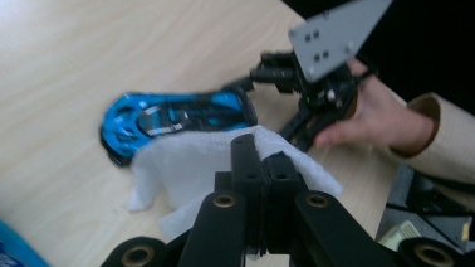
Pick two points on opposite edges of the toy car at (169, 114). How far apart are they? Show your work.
True size ~ 15.0 cm
Edge pixels: (101, 137), (244, 91)
Size in pixels = sqrt((244 - 101)**2 + (137 - 91)**2) = 150 px
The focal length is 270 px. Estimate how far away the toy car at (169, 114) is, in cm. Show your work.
Depth = focal length * true size / size in pixels = 270 * 15.0 / 150 = 27.0 cm
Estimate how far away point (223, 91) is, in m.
0.296
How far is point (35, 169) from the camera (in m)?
0.226
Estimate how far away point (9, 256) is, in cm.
17.9
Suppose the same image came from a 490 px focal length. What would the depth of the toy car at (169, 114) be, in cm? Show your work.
Depth = focal length * true size / size in pixels = 490 * 15.0 / 150 = 49.0 cm
